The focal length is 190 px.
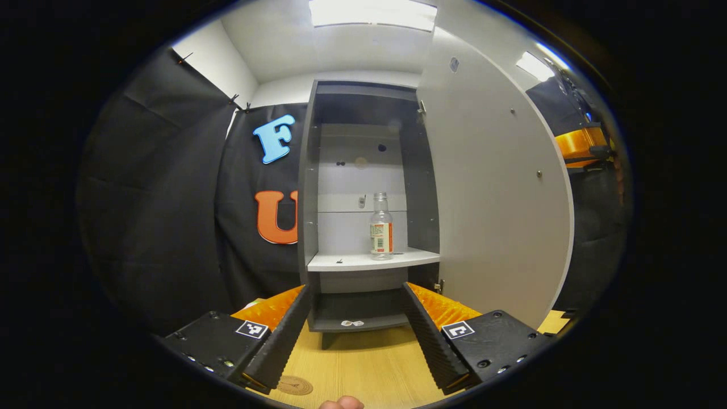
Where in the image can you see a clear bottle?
[381,227]

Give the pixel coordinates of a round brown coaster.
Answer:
(294, 385)

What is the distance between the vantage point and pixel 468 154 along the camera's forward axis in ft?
1.032

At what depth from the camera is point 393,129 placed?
732mm

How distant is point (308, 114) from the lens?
1.370 feet

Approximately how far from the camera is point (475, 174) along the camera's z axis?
299 mm

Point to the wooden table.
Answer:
(369, 369)

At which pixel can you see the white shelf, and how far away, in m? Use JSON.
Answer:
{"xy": [352, 262], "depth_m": 0.411}

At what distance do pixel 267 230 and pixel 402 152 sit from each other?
2.353 feet

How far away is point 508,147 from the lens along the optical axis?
0.207 metres

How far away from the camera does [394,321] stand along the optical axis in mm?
353

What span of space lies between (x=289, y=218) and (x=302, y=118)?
2.210 ft

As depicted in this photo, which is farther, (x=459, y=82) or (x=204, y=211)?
(x=204, y=211)

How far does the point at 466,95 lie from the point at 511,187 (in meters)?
0.248

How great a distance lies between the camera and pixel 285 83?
4.566ft

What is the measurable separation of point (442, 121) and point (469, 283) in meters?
0.435

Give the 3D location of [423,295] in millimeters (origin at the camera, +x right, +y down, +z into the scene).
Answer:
(48, 79, 119)

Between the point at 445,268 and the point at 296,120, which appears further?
the point at 296,120

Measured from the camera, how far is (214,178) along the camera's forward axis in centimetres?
71.0

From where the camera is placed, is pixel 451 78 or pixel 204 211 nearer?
pixel 451 78

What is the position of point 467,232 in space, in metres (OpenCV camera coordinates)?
(0.218, 0.062, 0.322)

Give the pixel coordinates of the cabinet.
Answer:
(309, 187)
